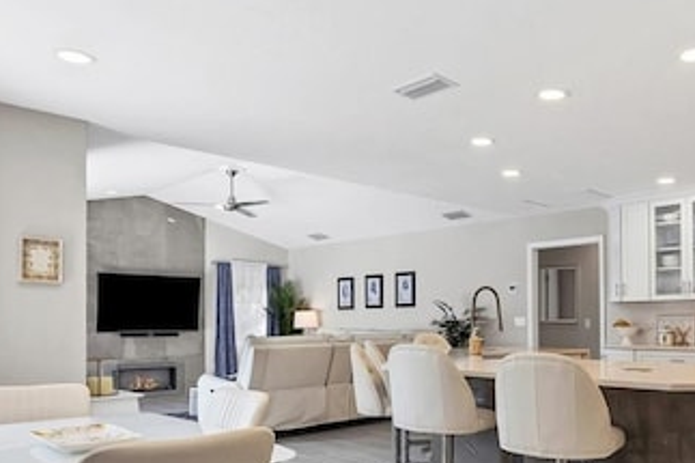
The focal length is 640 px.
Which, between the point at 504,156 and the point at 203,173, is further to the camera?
the point at 203,173

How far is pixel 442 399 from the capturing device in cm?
291

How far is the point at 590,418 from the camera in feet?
7.54

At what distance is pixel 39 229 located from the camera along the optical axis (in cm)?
436

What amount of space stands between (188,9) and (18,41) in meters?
0.94

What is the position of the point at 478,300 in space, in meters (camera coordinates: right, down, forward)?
(1.78, 0.92, 8.31)

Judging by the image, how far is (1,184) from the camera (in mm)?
4277

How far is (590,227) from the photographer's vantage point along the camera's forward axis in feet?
23.0

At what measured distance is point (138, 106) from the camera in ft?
13.6

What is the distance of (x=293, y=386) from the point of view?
6.26m

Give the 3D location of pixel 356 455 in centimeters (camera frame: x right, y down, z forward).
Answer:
(9, 193, 535)

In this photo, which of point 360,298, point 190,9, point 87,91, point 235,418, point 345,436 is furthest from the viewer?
point 360,298

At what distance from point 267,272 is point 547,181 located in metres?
6.85

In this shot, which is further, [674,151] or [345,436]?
[345,436]

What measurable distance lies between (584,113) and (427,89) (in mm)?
1030

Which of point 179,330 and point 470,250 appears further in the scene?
point 179,330

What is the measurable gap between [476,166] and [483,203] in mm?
1816

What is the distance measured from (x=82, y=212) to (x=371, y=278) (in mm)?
6069

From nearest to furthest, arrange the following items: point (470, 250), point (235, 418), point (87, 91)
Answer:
point (235, 418) → point (87, 91) → point (470, 250)

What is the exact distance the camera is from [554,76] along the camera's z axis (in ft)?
10.7

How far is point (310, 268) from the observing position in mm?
11478

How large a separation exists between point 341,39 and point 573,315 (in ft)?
19.0

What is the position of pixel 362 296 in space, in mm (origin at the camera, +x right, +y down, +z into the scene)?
(295, 1062, 10316)
